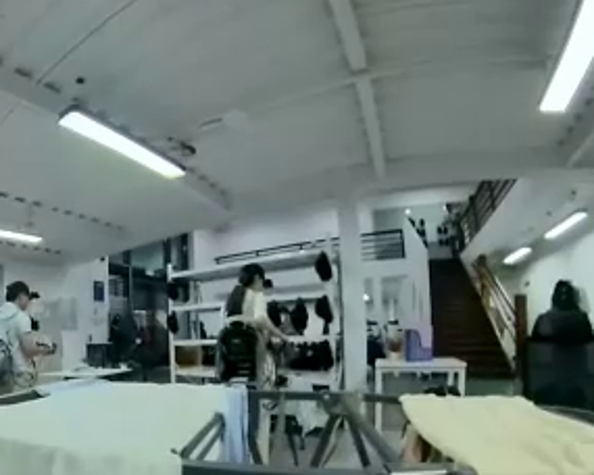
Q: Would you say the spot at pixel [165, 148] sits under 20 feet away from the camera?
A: Yes
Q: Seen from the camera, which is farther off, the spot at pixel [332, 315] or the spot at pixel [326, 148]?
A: The spot at pixel [326, 148]
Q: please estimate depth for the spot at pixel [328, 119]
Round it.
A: 10 feet
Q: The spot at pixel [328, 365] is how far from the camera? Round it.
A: 9 feet
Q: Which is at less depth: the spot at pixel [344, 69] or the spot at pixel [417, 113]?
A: The spot at pixel [344, 69]
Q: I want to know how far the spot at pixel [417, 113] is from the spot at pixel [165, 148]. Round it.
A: 8 feet
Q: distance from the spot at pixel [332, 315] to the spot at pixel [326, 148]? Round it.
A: 6 feet
